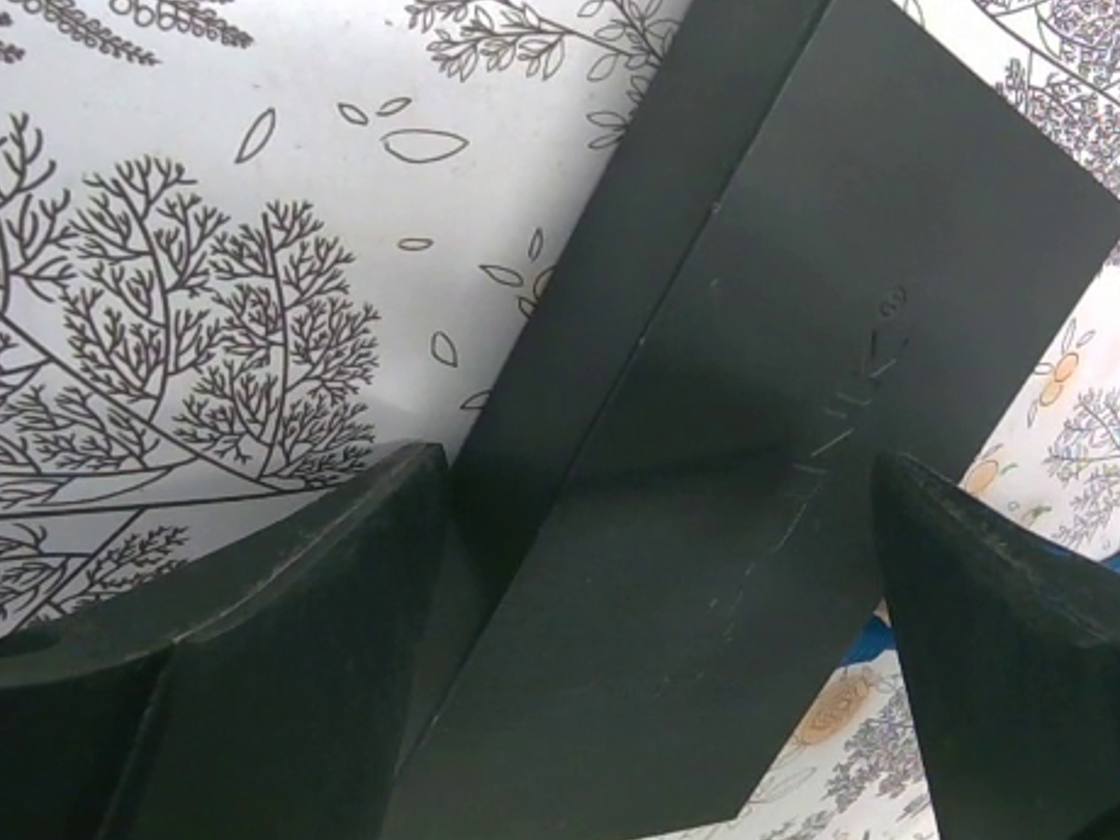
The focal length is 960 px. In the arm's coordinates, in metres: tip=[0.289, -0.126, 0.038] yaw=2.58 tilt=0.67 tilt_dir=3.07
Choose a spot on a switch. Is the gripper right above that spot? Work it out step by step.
Switch: at (758, 373)
Going straight down, the gripper lands at: (656, 470)
Offset right in the picture ≈ 0.015 m
Offset up in the picture ≈ 0.016 m
Picture right, in the arm's axes = (cos(yaw), sin(yaw)) = (cos(2.58), sin(2.58)) = (-0.846, 0.533)
Picture up, in the arm's axes = (-sin(yaw), cos(yaw)) = (-0.533, -0.846)
Move = offset right × picture right + offset up × picture up = 0.015 × (-0.846, 0.533) + 0.016 × (-0.533, -0.846) = (-0.021, -0.006) m
New position = tip + move = (0.289, -0.126) + (-0.021, -0.006) = (0.268, -0.132) m
Distance to move = √((-0.021)² + (-0.006)²) = 0.022 m
Lined up (within 0.02 m)? 0.022 ≥ 0.02, so no
